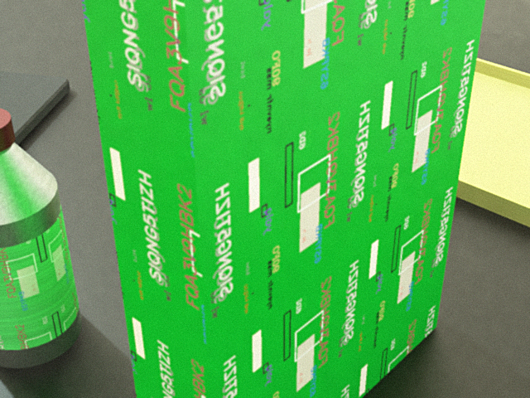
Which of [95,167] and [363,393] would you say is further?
[95,167]

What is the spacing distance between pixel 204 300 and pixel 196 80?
9.1cm

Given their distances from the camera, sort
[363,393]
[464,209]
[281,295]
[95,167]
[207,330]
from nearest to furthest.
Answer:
[207,330], [281,295], [363,393], [464,209], [95,167]

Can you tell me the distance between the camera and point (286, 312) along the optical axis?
35.9 centimetres

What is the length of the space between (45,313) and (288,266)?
18.9 cm

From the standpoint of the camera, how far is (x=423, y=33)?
358 mm

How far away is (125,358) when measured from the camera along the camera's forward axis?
49.0cm

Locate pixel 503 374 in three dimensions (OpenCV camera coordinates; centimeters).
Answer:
(14.1, 10.3, 47.7)

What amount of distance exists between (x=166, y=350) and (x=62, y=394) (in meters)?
0.149

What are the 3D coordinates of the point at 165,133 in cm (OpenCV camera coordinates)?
(-3.4, -2.2, 27.9)

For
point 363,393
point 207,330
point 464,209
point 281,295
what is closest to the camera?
point 207,330

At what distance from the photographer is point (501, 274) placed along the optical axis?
55.4 cm

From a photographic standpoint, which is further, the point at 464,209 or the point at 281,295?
the point at 464,209

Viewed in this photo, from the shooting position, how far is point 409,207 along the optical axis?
41.5 centimetres

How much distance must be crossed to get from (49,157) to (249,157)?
1.405ft

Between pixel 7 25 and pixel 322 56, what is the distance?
2.336ft

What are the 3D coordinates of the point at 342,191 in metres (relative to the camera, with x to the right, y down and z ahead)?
(0.034, -0.003, 0.356)

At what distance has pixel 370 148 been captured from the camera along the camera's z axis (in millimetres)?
361

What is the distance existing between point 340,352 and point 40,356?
0.185 meters

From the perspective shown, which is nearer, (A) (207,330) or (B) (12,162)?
(A) (207,330)

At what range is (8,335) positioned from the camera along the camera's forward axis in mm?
469

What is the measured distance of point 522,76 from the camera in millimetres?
778

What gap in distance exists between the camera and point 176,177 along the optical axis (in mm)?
285
